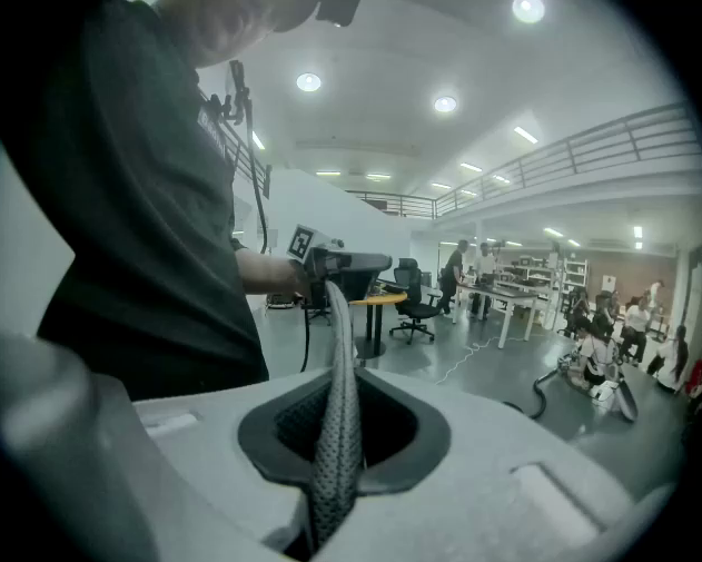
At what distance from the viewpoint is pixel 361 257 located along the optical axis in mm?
261

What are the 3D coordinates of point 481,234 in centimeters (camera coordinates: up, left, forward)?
(127.6, -351.6, 374.1)

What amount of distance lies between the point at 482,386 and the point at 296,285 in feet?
5.99

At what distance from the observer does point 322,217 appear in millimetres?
3737

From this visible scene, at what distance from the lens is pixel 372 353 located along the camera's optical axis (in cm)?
188.2

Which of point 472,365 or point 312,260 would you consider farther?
point 472,365

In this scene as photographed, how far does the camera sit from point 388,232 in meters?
4.35

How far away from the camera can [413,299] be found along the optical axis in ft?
8.06

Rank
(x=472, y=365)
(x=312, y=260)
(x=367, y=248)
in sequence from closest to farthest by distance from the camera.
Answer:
(x=312, y=260) < (x=472, y=365) < (x=367, y=248)

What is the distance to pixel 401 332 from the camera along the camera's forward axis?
2476 millimetres

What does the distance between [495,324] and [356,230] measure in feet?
12.01

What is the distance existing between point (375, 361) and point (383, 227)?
11.471 feet

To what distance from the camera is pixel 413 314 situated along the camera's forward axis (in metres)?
2.10

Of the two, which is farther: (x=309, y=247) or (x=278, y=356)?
(x=278, y=356)

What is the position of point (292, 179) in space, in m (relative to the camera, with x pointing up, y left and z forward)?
(2.468, 1.436, 3.578)

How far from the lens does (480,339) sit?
2025 millimetres

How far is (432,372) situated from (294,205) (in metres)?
4.06

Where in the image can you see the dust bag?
(336, 432)
